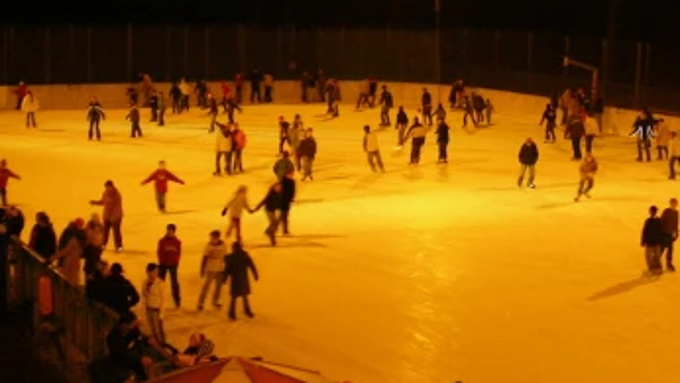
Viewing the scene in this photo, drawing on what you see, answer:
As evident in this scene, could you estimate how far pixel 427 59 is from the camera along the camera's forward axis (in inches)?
2190

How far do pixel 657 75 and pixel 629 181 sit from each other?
20.1 metres

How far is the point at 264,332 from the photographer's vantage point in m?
18.0

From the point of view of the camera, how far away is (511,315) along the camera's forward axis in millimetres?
19040

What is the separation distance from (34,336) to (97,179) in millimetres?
13666

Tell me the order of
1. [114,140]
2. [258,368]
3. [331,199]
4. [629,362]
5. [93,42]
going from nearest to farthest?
[258,368], [629,362], [331,199], [114,140], [93,42]

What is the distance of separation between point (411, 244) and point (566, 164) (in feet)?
37.3

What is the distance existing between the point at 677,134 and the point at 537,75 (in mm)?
19149

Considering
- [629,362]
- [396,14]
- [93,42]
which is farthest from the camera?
[396,14]

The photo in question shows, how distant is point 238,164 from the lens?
3193 cm

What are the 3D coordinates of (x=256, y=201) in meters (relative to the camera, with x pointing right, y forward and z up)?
(-1.64, 28.47, -0.19)

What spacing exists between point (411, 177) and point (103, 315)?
57.3ft

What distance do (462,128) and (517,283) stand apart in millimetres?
21518

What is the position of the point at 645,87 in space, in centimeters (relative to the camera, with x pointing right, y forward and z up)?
(1032, 4824, 352)

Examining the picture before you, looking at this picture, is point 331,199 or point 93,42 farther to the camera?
point 93,42

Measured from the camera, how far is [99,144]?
37257 millimetres

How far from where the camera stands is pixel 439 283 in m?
21.0

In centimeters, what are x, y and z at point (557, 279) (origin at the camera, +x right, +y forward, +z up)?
(322, 2128, -131)

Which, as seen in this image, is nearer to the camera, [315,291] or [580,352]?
[580,352]

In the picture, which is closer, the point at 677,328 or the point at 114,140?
the point at 677,328

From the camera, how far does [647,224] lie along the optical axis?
21.4 metres

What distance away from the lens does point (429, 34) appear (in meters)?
55.6

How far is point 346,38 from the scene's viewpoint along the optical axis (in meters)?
56.6
